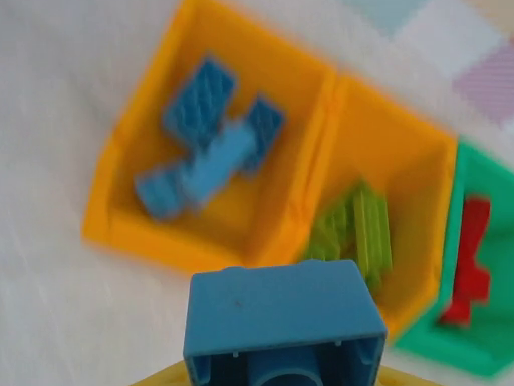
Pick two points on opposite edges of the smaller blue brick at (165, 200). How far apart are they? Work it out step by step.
Real size ≈ 3.8 cm
Edges: (156, 168), (170, 218)
Size in the image = √((170 − 156)² + (218 − 168)²) = 52 px
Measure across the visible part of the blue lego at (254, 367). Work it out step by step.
Real size ≈ 3.0 cm
Edges: (188, 367), (377, 367)
Size in the image = 377 − 188 = 189 px
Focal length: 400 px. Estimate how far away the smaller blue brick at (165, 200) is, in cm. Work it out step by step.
Depth = focal length × real size ÷ size in the image = 400 × 3.8 ÷ 52 = 29.2 cm
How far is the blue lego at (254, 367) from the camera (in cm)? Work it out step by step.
Depth = focal length × real size ÷ size in the image = 400 × 3.0 ÷ 189 = 6.3 cm
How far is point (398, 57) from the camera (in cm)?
43.6
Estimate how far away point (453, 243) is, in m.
0.30
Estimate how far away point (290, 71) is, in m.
0.29
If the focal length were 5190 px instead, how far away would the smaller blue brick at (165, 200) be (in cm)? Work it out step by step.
Depth = focal length × real size ÷ size in the image = 5190 × 3.8 ÷ 52 = 379.3 cm
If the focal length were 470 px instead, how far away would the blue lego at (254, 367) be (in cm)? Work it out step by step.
Depth = focal length × real size ÷ size in the image = 470 × 3.0 ÷ 189 = 7.5 cm
